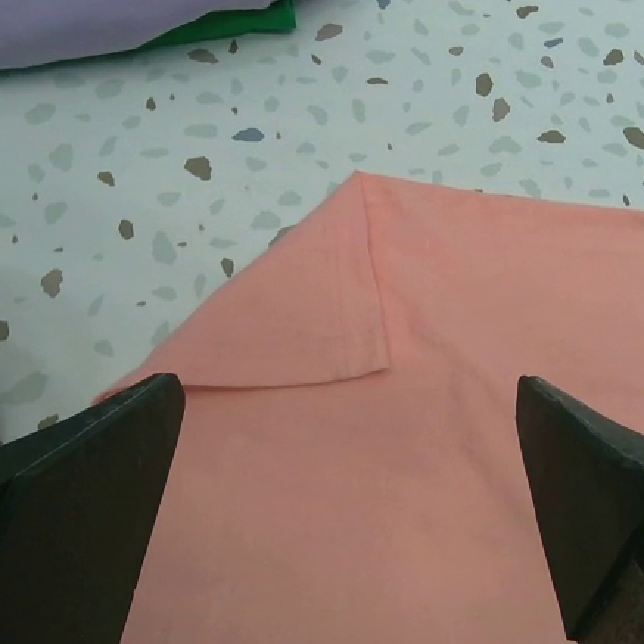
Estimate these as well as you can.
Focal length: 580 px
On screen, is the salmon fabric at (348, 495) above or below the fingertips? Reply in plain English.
In the picture, the salmon fabric at (348, 495) is below the fingertips.
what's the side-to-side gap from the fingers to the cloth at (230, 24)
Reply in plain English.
In the left-right direction, the cloth at (230, 24) is displaced from the claw by 9.0 centimeters to the left.
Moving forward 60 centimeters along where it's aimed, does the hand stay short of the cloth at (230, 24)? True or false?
false
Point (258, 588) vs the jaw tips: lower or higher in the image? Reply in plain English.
Point (258, 588) is lower in the image.
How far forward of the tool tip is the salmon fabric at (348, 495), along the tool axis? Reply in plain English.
The forward distance from the fingertips along the tool axis to the salmon fabric is 4.0 centimeters.
